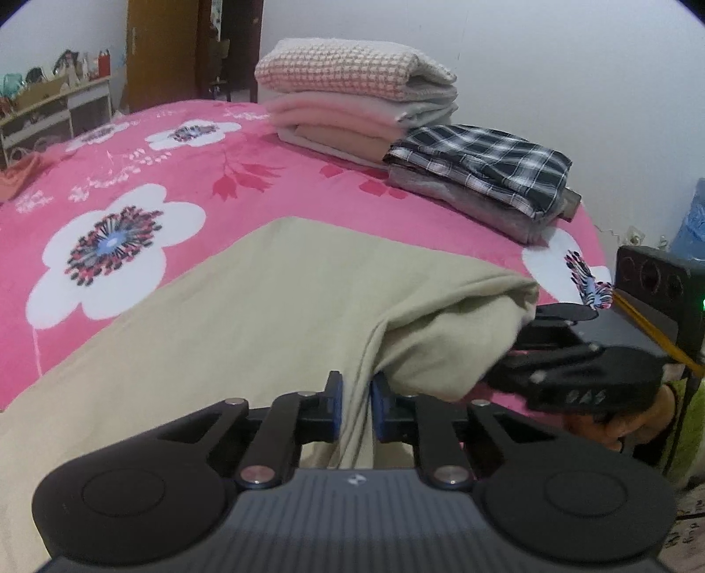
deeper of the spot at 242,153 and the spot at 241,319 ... the spot at 242,153
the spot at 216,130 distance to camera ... 62.9 centimetres
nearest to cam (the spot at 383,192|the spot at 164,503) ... the spot at 164,503
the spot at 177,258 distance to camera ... 29.4 centimetres
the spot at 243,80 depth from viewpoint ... 240.6 centimetres
